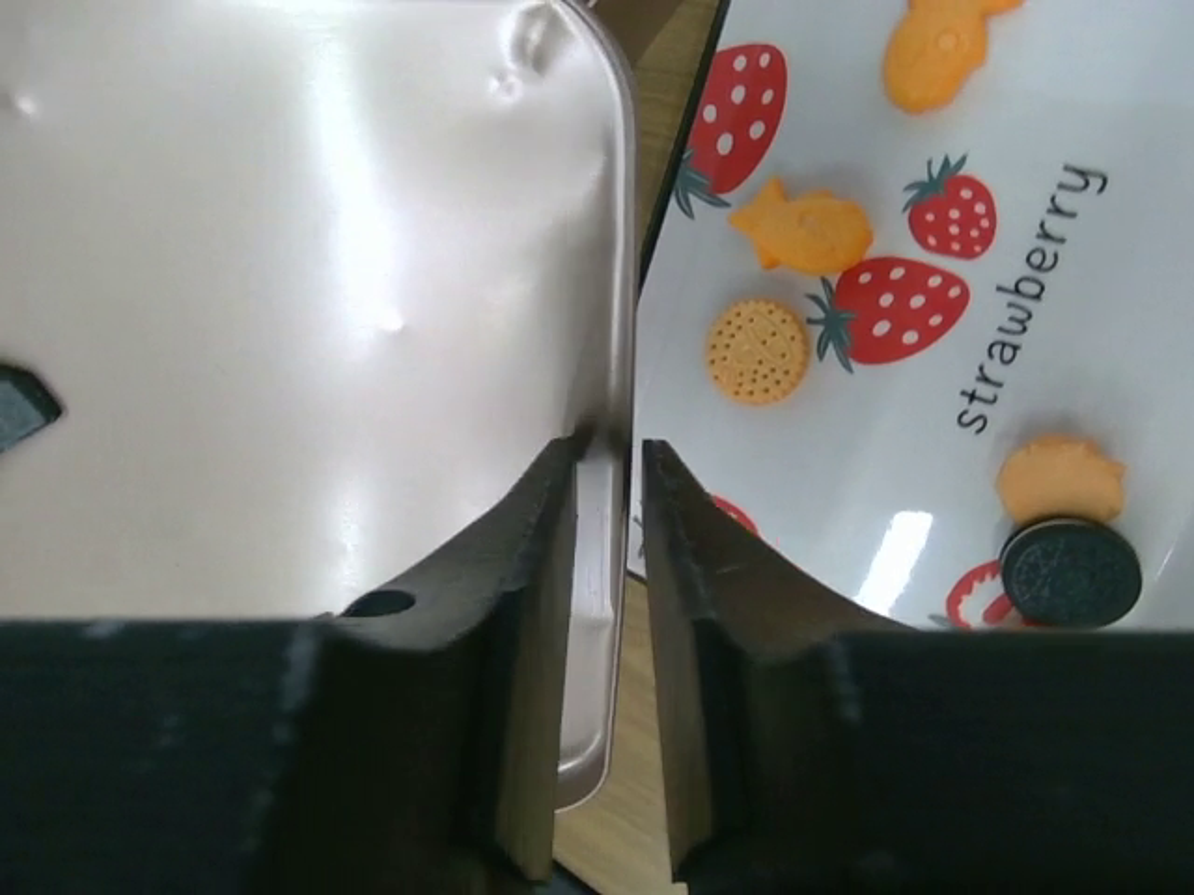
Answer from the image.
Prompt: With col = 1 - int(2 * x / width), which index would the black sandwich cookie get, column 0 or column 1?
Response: column 0

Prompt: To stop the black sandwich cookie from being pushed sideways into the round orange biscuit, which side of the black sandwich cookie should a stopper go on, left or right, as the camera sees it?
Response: left

